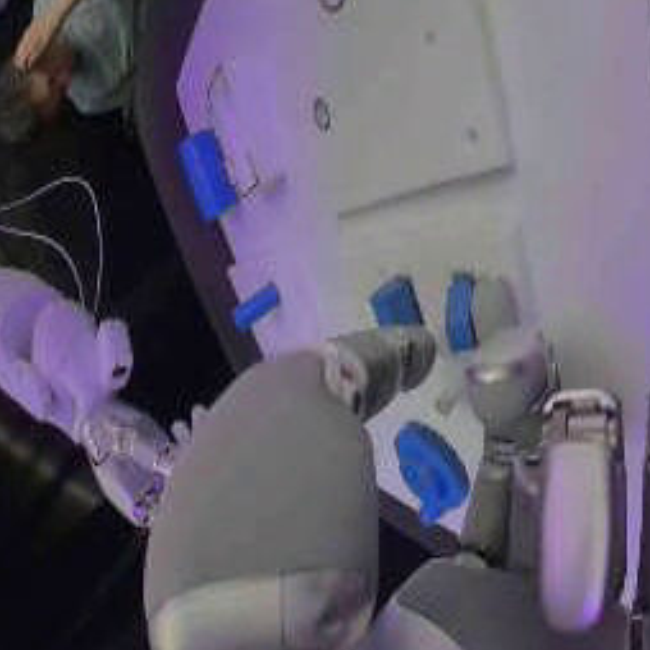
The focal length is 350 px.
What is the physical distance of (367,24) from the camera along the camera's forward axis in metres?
0.120

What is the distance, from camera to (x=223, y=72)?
0.677ft

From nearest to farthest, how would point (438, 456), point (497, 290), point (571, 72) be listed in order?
point (571, 72) < point (497, 290) < point (438, 456)

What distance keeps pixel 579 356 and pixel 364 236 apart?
4.56 inches

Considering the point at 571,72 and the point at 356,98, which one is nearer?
the point at 571,72

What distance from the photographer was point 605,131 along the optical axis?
0.074 metres

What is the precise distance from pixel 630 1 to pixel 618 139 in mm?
34

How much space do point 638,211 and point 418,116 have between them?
0.267 ft

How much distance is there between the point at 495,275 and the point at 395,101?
67 millimetres

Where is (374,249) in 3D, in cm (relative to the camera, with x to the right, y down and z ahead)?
(2.4, -3.0, 17.2)

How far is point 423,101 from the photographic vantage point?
11.4cm

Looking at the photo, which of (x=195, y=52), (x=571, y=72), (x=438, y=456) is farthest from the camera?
(x=195, y=52)

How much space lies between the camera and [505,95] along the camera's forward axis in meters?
0.095

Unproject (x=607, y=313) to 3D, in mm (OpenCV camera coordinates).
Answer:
(97, -5, 93)

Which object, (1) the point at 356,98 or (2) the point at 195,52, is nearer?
(1) the point at 356,98

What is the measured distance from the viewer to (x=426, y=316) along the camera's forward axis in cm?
15.6

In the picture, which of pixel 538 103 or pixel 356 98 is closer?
pixel 538 103

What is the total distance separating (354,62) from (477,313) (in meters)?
0.098

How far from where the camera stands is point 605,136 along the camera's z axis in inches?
2.92

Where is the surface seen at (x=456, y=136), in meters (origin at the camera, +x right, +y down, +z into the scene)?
(0.042, -0.054, 0.109)

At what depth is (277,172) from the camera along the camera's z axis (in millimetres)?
223

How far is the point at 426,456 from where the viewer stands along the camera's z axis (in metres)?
0.201

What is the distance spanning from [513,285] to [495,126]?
47 millimetres
